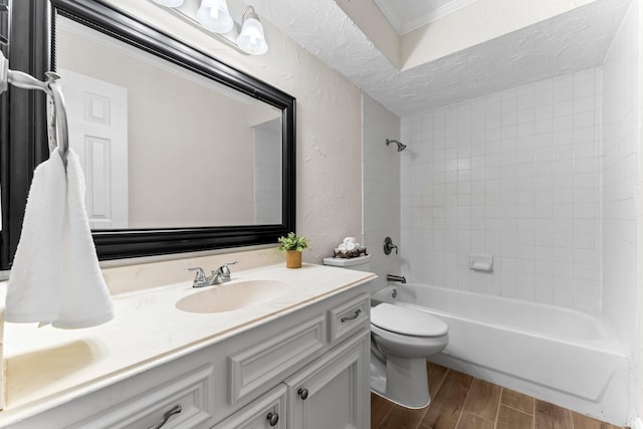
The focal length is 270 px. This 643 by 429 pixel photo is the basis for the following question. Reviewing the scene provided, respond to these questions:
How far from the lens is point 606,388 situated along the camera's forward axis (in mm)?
1427

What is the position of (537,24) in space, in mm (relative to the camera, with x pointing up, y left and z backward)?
(1006, -1142, -1421)

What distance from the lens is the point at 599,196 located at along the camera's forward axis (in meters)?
1.90

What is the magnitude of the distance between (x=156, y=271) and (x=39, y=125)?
55 cm

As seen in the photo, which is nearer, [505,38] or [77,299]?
[77,299]

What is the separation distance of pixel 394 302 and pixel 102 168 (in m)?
2.10

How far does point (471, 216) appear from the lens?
242 centimetres

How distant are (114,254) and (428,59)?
204 centimetres

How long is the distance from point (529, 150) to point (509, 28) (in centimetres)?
107

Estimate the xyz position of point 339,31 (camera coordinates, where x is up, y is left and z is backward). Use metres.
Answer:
(1.02, -0.10, -1.49)

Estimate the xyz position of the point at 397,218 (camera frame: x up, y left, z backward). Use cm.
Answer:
(-4, -78, -274)

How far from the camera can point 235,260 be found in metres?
1.24

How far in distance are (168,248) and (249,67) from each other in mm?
934

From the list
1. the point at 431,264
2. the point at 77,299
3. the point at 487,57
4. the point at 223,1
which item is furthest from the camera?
the point at 431,264

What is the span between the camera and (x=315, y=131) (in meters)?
1.72

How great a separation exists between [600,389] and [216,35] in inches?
103

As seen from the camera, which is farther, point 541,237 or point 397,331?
point 541,237

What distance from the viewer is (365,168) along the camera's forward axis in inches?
86.7

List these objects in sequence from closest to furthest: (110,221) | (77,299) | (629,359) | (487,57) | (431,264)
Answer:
(77,299)
(110,221)
(629,359)
(487,57)
(431,264)

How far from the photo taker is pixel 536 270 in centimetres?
213

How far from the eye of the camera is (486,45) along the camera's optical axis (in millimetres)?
1605

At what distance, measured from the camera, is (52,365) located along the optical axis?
48cm

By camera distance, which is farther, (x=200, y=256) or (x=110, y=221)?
(x=200, y=256)
